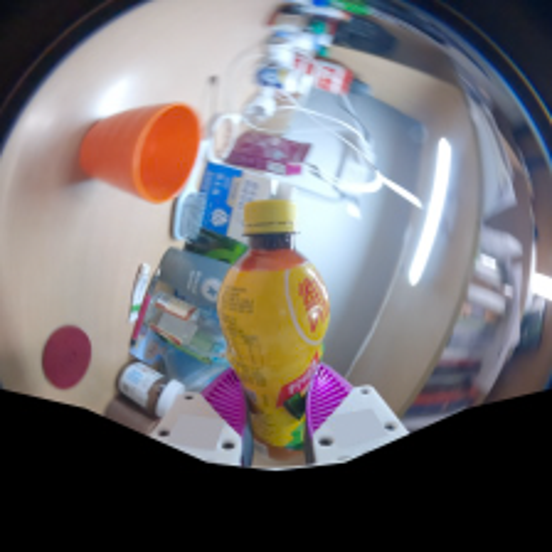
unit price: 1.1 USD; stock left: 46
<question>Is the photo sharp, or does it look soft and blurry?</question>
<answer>The photo looks rather soft and blurry, especially towards the edges.</answer>
<question>Of the two, the spot at column 144, row 385 and the spot at pixel column 361, row 361, which is closest to the camera?</question>
<answer>spot at column 144, row 385</answer>
<question>What's the z-distance of the orange cup at column 136, row 149 from the camera? Use mm. Just the number.</question>
<answer>90</answer>
<question>What distance separates the spot at pixel column 171, row 358 from the camera? Use mm. Just the number.</question>
<answer>393</answer>
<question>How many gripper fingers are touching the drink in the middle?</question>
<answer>Two gripper fingers are holding the drink.</answer>
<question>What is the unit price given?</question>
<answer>The unit price given is 1.1 USD.</answer>
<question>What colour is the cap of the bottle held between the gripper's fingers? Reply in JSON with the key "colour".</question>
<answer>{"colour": "yellow"}</answer>
